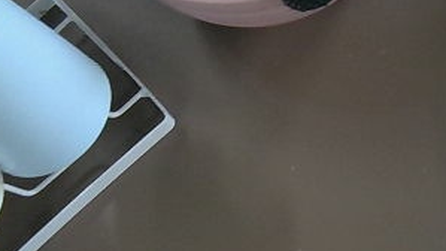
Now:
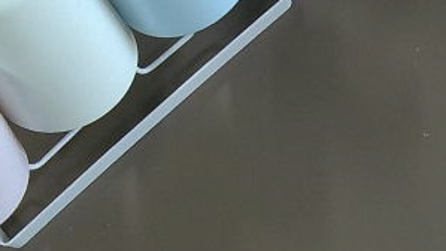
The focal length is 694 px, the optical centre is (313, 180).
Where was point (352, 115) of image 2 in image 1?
[230, 233]
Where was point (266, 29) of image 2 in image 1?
[151, 148]
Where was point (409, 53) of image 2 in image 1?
[284, 171]
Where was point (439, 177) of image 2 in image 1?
out of view
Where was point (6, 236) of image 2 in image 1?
out of view
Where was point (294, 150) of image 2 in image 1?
out of view
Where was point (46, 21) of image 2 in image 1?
out of view
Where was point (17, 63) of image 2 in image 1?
out of view
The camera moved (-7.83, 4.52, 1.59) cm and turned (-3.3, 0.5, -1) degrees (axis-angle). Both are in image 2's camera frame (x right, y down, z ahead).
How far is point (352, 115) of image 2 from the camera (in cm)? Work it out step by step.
Match in image 1: (230, 233)
Lens distortion: small
Corrected for the turn = (230, 233) rotated by (3.3, -0.5, 1) degrees = (224, 191)
Disparity in x = 224 - 352 = -128 px
Pixels from centre = 224 - 313 = -89 px
Depth = (focal length × move right - pixels from centre × move ahead) / disparity = (694 × (-7.83) - (-89) × 1.59) / (-128) = (-5434.02 - (-141.51)) / (-128) = -5292.51 / (-128) = 41.3 cm
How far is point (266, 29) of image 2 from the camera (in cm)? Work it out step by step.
Match in image 1: (151, 148)
Lens distortion: small
Corrected for the turn = (151, 148) rotated by (3.3, -0.5, 1) degrees = (145, 105)
Disparity in x = 145 - 266 = -121 px
Pixels from centre = 145 - 313 = -168 px
Depth = (focal length × move right - pixels from centre × move ahead) / disparity = (694 × (-7.83) - (-168) × 1.59) / (-121) = (-5434.02 - (-267.12)) / (-121) = -5166.9 / (-121) = 42.7 cm
